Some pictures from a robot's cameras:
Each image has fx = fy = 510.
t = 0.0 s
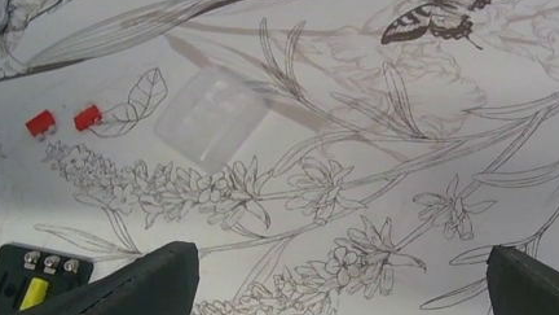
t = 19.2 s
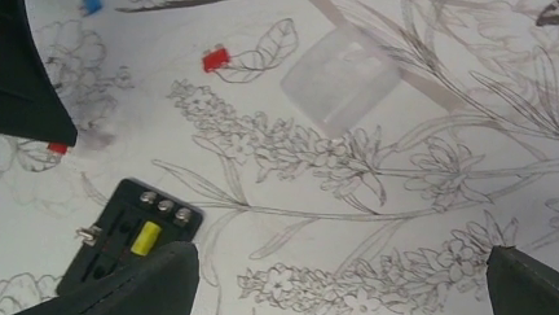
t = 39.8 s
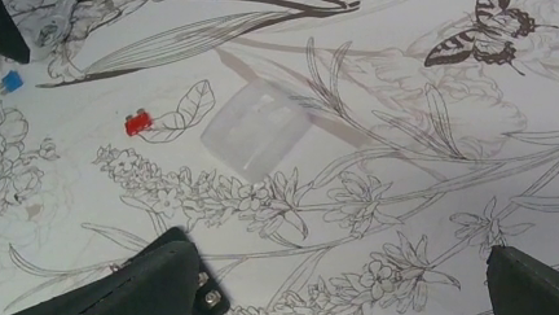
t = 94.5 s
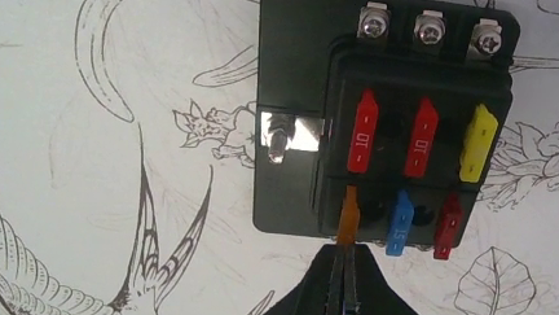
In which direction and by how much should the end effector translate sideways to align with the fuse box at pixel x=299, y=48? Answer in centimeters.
Left 0.8 centimeters.

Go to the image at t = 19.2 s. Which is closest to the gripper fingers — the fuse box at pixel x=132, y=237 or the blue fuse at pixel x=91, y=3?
The fuse box.

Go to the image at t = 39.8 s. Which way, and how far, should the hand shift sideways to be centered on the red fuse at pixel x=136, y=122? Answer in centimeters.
Left 15.3 centimeters.

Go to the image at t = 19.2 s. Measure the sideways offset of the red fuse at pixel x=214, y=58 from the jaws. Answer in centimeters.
Left 9.1 centimeters.

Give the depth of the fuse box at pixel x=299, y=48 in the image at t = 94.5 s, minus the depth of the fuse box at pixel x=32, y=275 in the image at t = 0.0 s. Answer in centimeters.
-16.8 centimeters.

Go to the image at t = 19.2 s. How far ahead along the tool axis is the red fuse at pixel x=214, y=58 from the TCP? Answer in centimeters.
About 22.2 centimeters.

